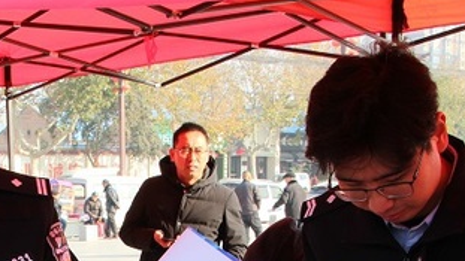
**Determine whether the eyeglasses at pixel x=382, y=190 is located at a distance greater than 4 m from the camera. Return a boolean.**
false

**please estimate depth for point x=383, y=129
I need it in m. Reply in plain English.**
2.35 m or so.

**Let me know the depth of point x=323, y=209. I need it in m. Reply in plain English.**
I'd estimate 2.67 m.

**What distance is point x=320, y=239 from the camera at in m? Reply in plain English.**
Somewhere near 2.66 m.

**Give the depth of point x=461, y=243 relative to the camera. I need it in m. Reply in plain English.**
It's roughly 2.43 m from the lens.

